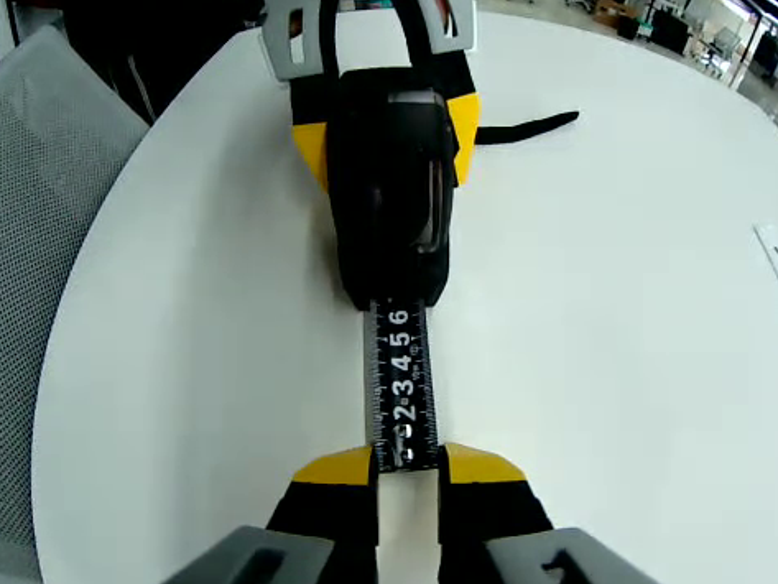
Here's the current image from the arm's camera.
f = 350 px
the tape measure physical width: 24 mm
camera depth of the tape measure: 110 mm
